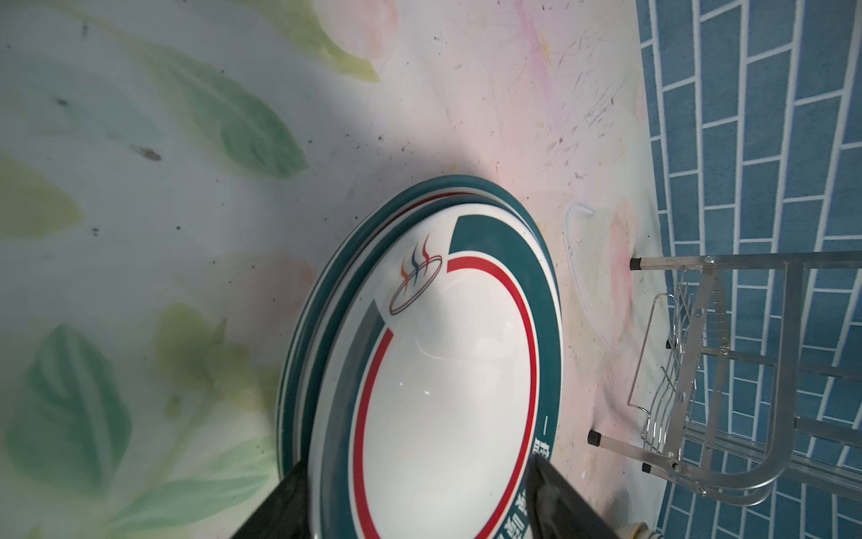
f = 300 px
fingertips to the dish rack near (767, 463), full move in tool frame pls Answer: 0.302m right, 0.156m down, 0.107m forward
